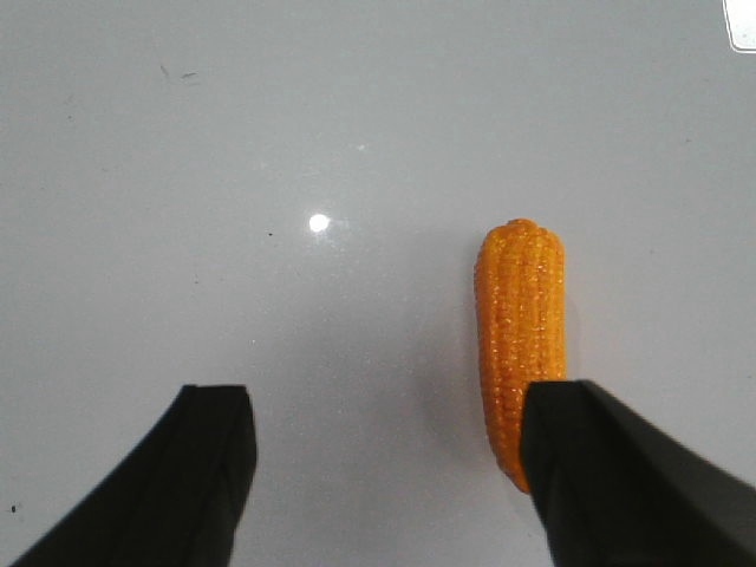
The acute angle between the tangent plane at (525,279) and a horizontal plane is 1 deg.
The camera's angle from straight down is 25 deg.
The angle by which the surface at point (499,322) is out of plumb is 66 deg.
